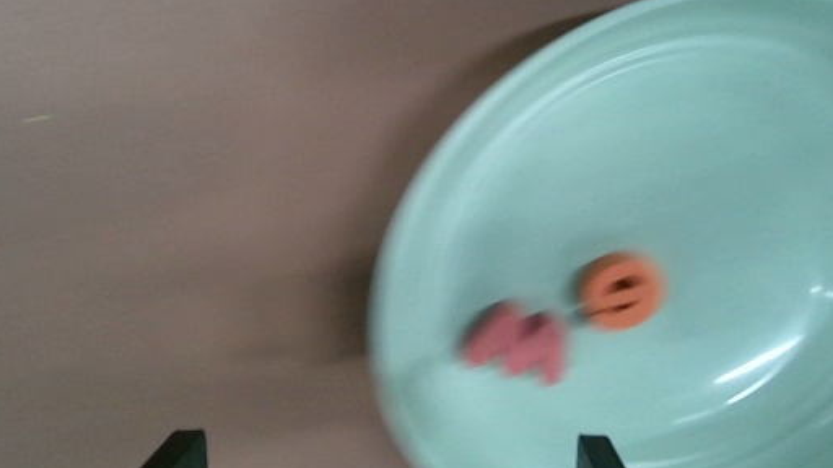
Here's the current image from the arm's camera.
Which way should you move, and how far in each direction, so you point directly at the green plate at pixel <793, 119> (millimeters)? Format: JSON Positive means left and up.
=> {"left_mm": -119, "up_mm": 87}
I need the approach-axis distance from the fingertips to the green plate at pixel <793, 119>. (Unit: millimeters) Format: JSON
=> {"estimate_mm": 36}
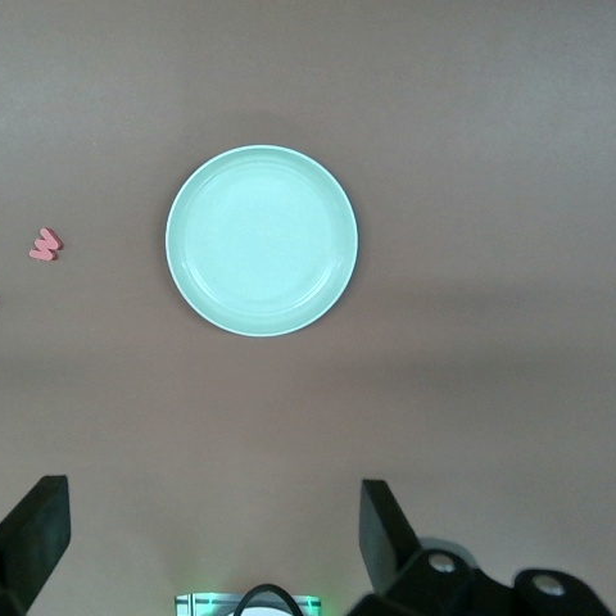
Which way should you move, and how far in each direction, so you point directly at the green plate at pixel <262, 241> (millimeters)? Format: JSON Count left and up as positive.
=> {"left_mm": -25, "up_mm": 89}
I need the approach-axis distance from the fingertips to the green plate at pixel <262, 241>. (Unit: millimeters) Format: JSON
=> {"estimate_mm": 384}
